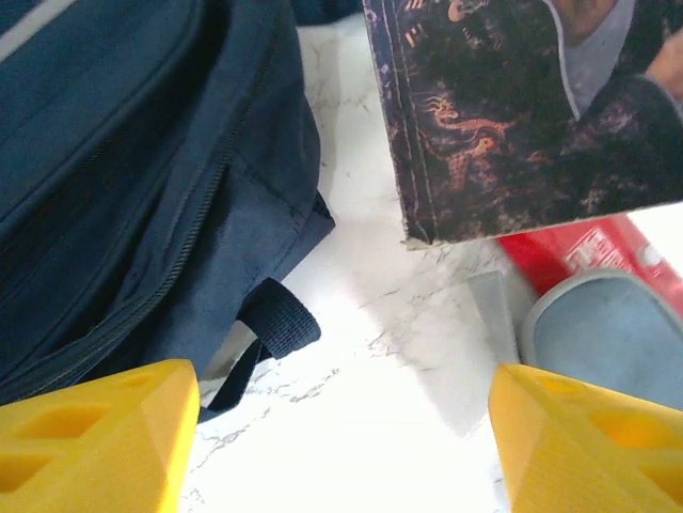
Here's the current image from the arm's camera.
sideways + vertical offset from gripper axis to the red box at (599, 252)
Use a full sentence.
Move the gripper 15.0 centimetres to the right and 4.7 centimetres down.
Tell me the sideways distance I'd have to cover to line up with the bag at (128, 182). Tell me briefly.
8.5 centimetres to the left, approximately.
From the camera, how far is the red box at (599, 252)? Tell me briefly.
The camera is 24.5 centimetres from the red box at (599, 252).
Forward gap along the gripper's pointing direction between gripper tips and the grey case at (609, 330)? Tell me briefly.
It's 9.4 centimetres.
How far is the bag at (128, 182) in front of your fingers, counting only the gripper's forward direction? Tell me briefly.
8.6 centimetres along the approach axis.
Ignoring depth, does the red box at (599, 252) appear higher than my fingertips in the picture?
Yes.
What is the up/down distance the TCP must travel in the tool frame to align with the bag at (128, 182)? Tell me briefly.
Looks like 1.7 centimetres up.
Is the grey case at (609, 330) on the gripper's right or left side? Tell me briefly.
That's right.
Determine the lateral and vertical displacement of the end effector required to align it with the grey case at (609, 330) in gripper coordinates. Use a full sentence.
The gripper should go 13.1 centimetres to the right and 6.1 centimetres down.
